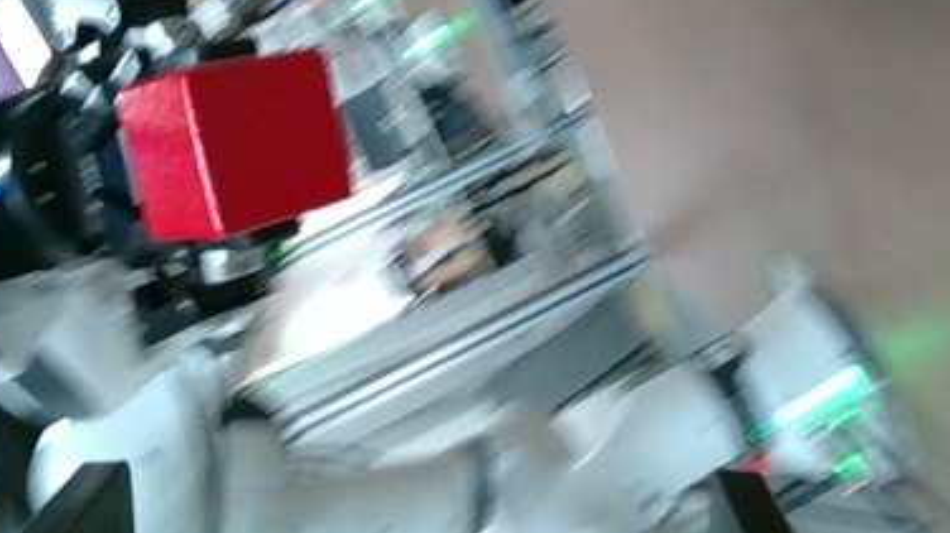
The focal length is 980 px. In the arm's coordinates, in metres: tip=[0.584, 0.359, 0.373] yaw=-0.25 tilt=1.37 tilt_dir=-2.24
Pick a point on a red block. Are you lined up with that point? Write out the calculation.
Red block: at (231, 142)
Going straight down, the gripper lands: right of the image
Error right in the image ≈ -0.111 m
Error up in the image ≈ -0.089 m
Image right, in the arm's axes = (cos(yaw), sin(yaw)) = (cos(-0.25), sin(-0.25)) = (0.969, -0.247)
Image up, in the arm's axes = (-sin(yaw), cos(yaw)) = (0.247, 0.969)
Move = error right × image right + error up × image up = -0.111 × (0.969, -0.247) + (-0.089) × (0.247, 0.969) = (-0.130, -0.059) m
New position = tip + move = (0.584, 0.359) + (-0.130, -0.059) = (0.454, 0.300) m
Length of the move = √((-0.130)² + (-0.059)²) = 0.143 m
Lined up (within 0.02 m)? 0.143 ≥ 0.02, so no
